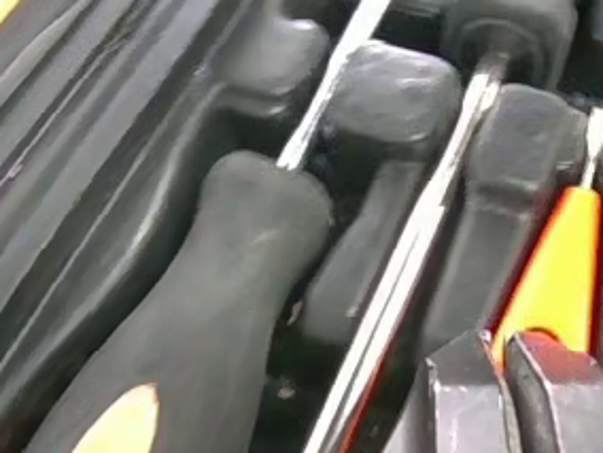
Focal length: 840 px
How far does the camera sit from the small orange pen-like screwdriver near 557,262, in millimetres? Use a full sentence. The z-distance from the camera to the small orange pen-like screwdriver near 557,262 is 111 millimetres.
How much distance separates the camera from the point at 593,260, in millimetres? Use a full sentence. In this image, the depth of the point at 593,260 is roughly 113 millimetres.
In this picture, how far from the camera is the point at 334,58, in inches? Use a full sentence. In camera coordinates, the point at 334,58 has a depth of 5.4 inches.
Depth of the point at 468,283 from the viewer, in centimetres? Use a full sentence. The camera sees the point at 468,283 at a depth of 11.2 centimetres.
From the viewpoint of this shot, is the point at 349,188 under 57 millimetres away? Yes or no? No.
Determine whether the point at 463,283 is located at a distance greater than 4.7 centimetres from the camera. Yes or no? Yes.
